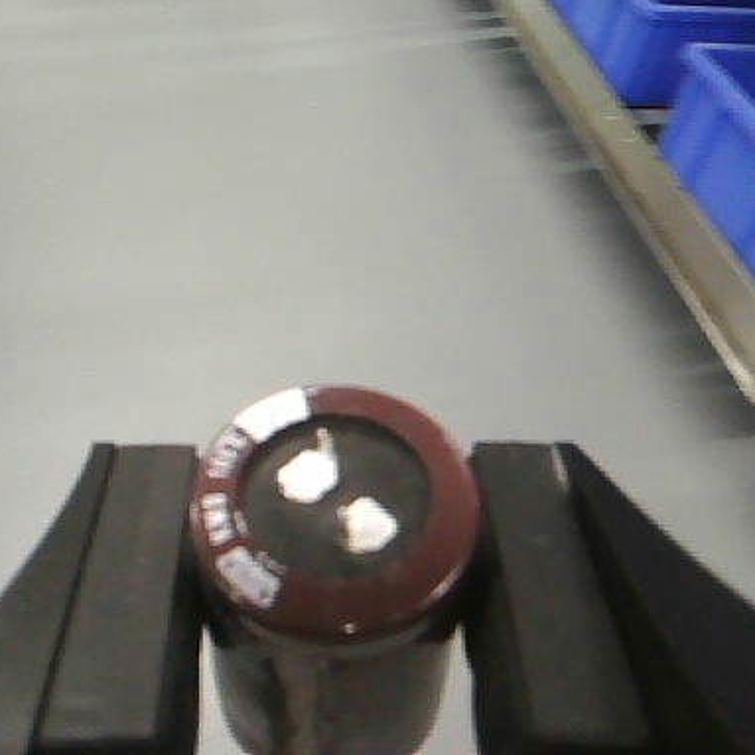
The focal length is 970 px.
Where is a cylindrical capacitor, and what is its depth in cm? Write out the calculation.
Position in the image: (336, 499)
Opposite edges: (202, 570), (464, 570)
Size in pixels = 464 − 202 = 262 px
Actual size ≈ 3.0 cm
Depth = focal length × actual size / size in pixels = 970 × 3.0 / 262 = 11.1 cm
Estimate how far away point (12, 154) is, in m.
1.849
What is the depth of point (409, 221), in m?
1.723
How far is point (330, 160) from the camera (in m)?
1.848
